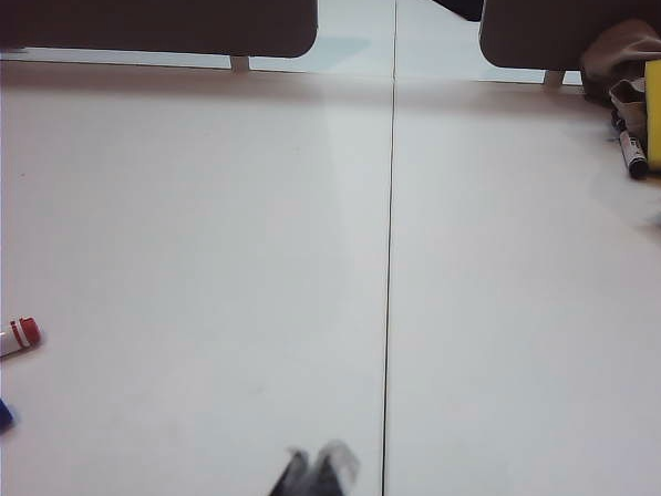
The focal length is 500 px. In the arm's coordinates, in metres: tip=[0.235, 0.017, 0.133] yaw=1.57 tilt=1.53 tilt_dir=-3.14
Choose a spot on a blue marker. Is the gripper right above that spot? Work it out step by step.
Blue marker: pixel (6, 414)
Spot straight below the gripper: below the picture
Gap right in the picture ~ -0.152 m
Gap up in the picture ~ 0.089 m
Picture right, in the arm's axes = (cos(yaw), sin(yaw)) = (cos(1.57), sin(1.57)) = (0.001, 1.000)
Picture up, in the arm's axes = (-sin(yaw), cos(yaw)) = (-1.000, 0.001)
Move = gap right * picture right + gap up * picture up = -0.152 * (0.001, 1.000) + 0.089 * (-1.000, 0.001) = (-0.089, -0.152) m
New position = tip + move = (0.235, 0.017) + (-0.089, -0.152) = (0.146, -0.135) m
Distance to move = sqrt((-0.089)**2 + (-0.152)**2) = 0.176 m
Lined up (within 0.02 m)? 0.176 >= 0.02, so no
